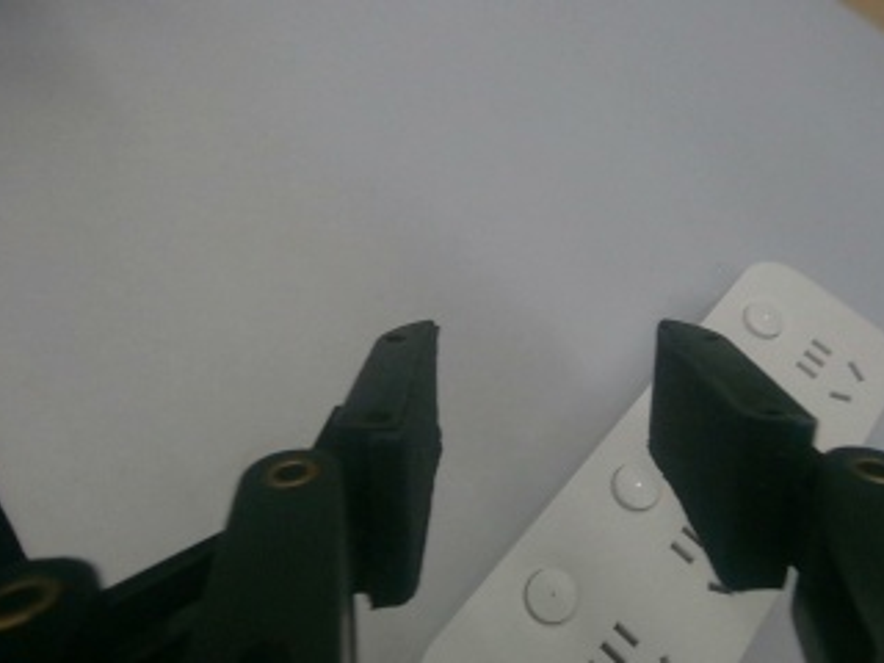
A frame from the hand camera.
- How far should the jaws open to grab the round button at x=551, y=589, in centimeters?
- 1.4cm
- What's the distance from my viewpoint to the round button at x=551, y=589?
Options: 27.7cm | 6.1cm | 16.7cm | 10.0cm
- 16.7cm
- Find the depth of the power strip at x=603, y=592.
Options: 11.8cm | 8.2cm | 24.3cm | 16.9cm
- 16.9cm
